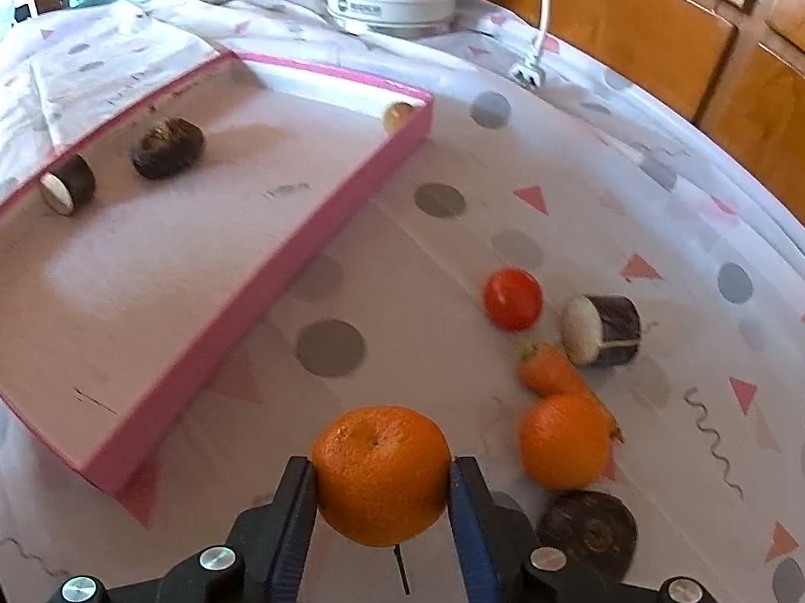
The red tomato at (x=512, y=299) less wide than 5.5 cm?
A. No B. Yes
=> B
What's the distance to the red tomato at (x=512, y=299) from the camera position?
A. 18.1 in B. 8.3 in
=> B
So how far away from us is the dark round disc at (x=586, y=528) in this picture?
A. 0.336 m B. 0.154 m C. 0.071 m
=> B
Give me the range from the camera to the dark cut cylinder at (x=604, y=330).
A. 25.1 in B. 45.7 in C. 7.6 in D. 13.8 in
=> C
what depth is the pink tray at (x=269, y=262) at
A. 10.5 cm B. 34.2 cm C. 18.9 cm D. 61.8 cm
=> C
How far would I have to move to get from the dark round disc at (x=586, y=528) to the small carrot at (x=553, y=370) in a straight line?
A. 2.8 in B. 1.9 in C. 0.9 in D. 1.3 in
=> A
